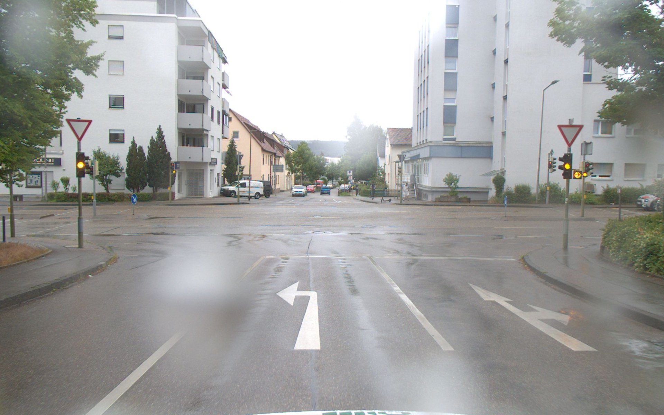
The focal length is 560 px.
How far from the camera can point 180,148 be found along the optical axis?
48156mm

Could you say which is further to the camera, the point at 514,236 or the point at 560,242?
the point at 514,236

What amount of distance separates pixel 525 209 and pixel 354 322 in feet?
106

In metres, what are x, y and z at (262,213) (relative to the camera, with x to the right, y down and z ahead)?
(-4.69, 0.57, 34.83)

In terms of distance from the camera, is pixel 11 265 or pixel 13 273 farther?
pixel 11 265

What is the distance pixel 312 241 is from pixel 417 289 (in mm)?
11531

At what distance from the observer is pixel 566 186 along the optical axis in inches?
1753

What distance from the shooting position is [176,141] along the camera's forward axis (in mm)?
47643

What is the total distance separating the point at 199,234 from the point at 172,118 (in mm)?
25348

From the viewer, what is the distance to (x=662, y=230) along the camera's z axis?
12437mm

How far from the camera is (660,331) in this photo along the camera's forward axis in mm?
6896

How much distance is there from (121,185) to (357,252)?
119 feet

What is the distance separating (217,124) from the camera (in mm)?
57147

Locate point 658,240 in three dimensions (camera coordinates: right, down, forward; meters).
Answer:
(6.50, 0.69, 11.29)

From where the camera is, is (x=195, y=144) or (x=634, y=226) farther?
(x=195, y=144)

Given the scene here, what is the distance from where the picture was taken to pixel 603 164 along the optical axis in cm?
4509

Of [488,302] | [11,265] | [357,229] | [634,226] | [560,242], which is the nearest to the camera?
[488,302]

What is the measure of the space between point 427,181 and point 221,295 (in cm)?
4555

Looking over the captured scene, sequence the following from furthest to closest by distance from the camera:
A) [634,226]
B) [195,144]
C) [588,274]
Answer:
[195,144] > [634,226] > [588,274]

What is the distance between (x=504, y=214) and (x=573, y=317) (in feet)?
84.3

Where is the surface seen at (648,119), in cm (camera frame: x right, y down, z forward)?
(839, -218, 1508)

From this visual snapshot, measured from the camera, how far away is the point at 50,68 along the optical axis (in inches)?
599

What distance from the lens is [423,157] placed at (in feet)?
182
